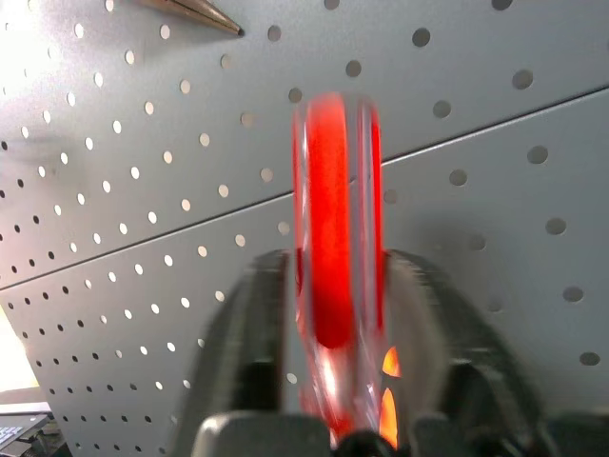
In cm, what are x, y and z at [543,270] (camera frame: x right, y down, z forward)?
(9.4, 1.5, 14.5)

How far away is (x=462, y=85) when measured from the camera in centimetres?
13.8

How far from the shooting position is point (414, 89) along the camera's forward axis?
14.5cm

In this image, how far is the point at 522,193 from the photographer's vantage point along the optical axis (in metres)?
0.140

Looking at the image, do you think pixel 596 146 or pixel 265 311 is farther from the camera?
pixel 596 146

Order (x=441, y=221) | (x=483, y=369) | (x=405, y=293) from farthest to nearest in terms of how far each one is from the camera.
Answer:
1. (x=441, y=221)
2. (x=405, y=293)
3. (x=483, y=369)

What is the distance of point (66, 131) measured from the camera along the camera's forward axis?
0.719 feet

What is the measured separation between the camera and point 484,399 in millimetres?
65

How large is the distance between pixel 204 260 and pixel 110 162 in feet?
0.257

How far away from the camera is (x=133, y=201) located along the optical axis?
0.213m

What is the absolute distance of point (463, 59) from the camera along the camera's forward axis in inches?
5.35

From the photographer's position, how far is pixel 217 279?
203mm

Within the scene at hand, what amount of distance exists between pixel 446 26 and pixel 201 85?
0.110m

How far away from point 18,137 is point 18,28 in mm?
64

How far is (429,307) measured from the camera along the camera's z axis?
77 mm

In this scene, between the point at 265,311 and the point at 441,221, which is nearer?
the point at 265,311

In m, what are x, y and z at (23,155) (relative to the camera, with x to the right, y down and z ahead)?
(-0.177, -0.049, 0.238)

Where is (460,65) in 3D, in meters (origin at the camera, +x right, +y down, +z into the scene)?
(0.058, -0.061, 0.137)

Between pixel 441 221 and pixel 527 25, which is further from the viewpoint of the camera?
pixel 441 221

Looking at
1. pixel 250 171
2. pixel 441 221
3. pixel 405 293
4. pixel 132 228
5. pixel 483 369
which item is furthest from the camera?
pixel 132 228

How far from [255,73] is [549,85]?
0.378ft

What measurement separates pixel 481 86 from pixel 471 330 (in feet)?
0.337

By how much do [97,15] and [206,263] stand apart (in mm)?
141
